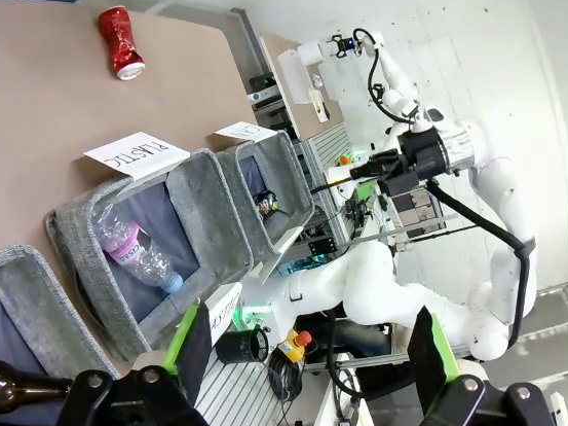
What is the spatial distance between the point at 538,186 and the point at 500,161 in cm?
319.7

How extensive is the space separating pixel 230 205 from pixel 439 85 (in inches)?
119.32

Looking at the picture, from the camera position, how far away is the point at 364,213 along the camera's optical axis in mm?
2401

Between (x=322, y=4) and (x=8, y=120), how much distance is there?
3.32 meters

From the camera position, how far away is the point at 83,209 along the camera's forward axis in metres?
0.36

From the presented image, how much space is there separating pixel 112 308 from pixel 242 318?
57.1cm

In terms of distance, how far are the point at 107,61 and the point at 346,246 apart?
1715 mm

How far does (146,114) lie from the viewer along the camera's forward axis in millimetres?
615

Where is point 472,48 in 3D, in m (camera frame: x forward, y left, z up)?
(2.796, -1.672, 1.468)

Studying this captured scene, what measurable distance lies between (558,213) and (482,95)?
1426 millimetres

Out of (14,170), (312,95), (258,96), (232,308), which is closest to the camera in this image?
(14,170)

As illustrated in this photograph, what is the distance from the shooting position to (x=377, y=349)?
2.33m

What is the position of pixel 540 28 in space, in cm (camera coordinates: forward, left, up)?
(252.9, -234.1, 171.3)

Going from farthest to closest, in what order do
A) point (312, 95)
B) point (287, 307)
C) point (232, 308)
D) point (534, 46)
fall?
point (534, 46) → point (312, 95) → point (287, 307) → point (232, 308)

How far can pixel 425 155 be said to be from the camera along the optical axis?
597 mm

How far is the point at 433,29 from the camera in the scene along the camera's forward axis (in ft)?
9.34

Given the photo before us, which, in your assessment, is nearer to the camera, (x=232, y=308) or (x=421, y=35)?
(x=232, y=308)

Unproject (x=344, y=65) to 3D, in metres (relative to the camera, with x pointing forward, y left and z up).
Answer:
(3.158, -0.544, 1.332)

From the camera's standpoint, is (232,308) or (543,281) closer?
(232,308)

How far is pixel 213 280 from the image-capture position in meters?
0.64

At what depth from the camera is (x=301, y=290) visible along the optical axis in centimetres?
89.4

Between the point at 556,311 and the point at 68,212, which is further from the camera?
the point at 556,311

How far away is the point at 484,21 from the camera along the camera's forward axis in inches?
105.17
